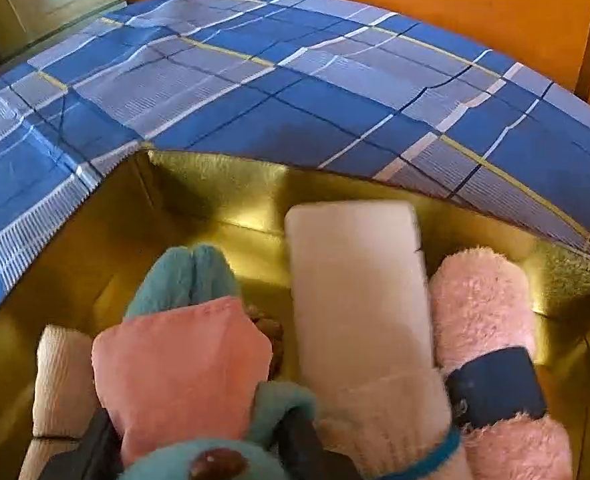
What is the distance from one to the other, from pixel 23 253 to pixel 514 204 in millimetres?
332

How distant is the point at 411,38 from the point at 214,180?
1.104ft

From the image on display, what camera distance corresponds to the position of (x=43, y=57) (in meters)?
0.528

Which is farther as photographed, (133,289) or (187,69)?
(187,69)

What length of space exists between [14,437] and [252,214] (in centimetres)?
17.7

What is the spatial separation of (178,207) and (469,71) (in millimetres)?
319

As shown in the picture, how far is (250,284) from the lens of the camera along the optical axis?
21.4 centimetres

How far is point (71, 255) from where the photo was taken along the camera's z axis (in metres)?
0.187

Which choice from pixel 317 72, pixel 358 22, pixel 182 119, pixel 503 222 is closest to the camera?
pixel 503 222

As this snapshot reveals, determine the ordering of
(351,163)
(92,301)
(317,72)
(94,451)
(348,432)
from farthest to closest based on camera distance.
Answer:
(317,72), (351,163), (92,301), (348,432), (94,451)

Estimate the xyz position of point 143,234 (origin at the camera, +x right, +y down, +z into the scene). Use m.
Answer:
(-0.091, -0.005, 0.237)

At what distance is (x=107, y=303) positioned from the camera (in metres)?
0.209

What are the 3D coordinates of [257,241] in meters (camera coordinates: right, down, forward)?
(-0.021, 0.001, 0.230)

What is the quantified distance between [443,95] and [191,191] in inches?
9.47

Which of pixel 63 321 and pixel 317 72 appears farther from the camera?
pixel 317 72

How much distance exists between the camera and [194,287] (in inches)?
5.71

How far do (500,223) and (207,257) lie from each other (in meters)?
0.130

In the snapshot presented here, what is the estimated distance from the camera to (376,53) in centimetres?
38.8

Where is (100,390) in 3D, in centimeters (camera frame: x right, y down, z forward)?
(-5.5, 4.2, 10.2)

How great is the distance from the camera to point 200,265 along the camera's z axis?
152mm

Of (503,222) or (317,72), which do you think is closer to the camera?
(503,222)

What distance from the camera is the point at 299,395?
109 millimetres

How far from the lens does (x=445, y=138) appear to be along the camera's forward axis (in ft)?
0.954
